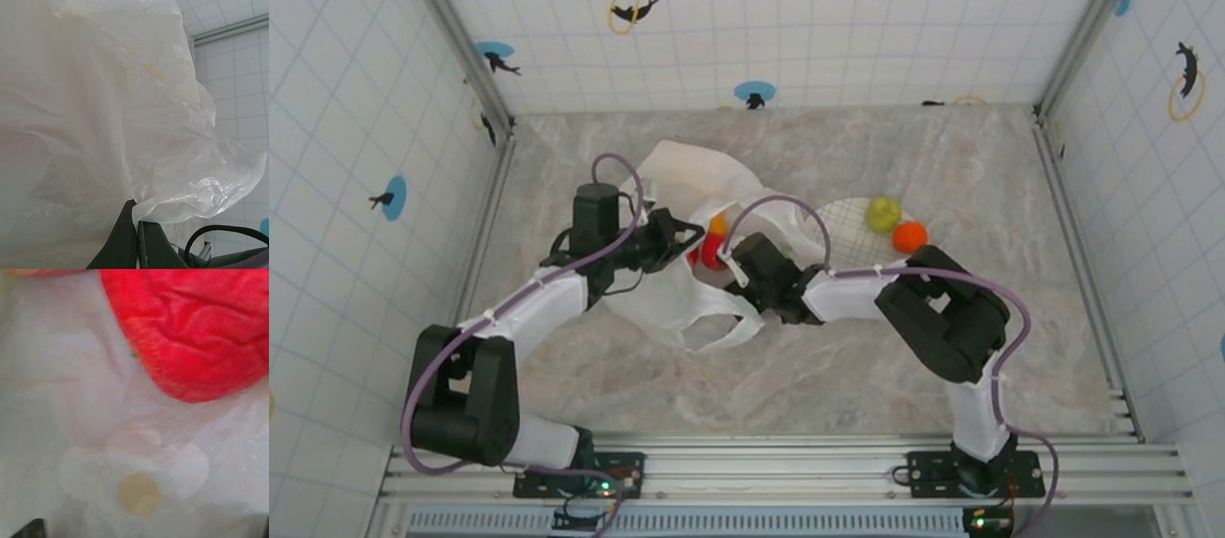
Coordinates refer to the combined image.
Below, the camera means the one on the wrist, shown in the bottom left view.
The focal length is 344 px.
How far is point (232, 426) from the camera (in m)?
0.11
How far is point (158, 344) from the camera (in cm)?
7.3
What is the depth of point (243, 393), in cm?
10.9
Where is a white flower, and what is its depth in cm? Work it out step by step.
Pixel: (141, 494)
Edges: (60, 474), (189, 497)
Size in the image = √((189 − 60)² + (497 − 474)²) = 131 px
Actual size ≈ 3.9 cm
Depth = focal length × actual size ÷ size in the image = 344 × 3.9 ÷ 131 = 10.2 cm
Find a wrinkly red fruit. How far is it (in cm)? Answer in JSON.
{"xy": [233, 288], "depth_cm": 6.5}
